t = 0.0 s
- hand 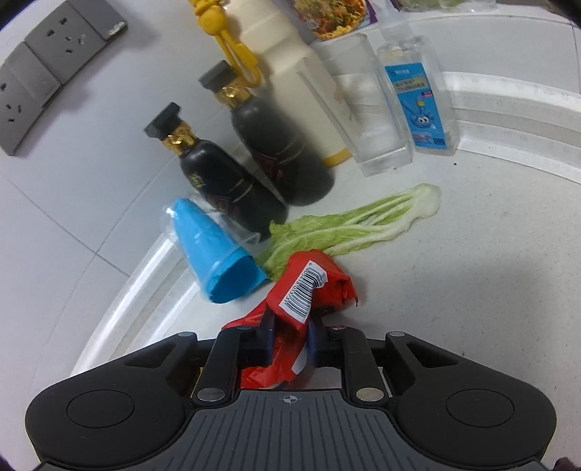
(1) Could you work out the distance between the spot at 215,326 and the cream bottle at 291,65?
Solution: about 9.6 in
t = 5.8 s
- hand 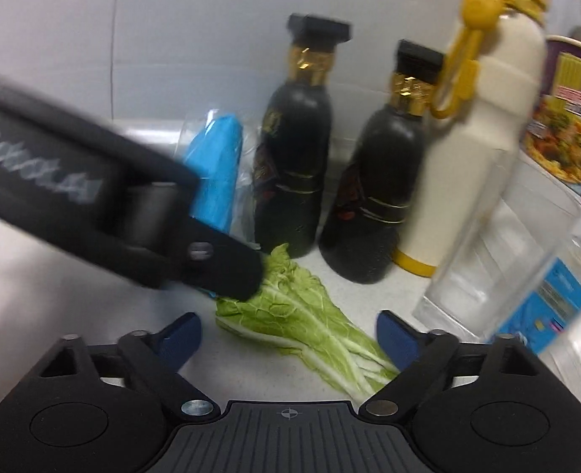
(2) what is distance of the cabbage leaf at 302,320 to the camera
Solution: about 6.5 in
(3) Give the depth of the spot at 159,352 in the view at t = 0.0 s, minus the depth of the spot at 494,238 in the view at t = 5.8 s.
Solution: -5.0 in
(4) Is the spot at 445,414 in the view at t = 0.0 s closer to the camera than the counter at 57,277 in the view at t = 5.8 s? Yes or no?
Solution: yes
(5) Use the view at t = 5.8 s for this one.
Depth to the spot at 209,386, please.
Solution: about 5.4 in
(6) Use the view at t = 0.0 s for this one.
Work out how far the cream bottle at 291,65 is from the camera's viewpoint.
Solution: about 7.6 in
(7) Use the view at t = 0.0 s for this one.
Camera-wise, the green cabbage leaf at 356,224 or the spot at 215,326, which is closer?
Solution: the green cabbage leaf at 356,224
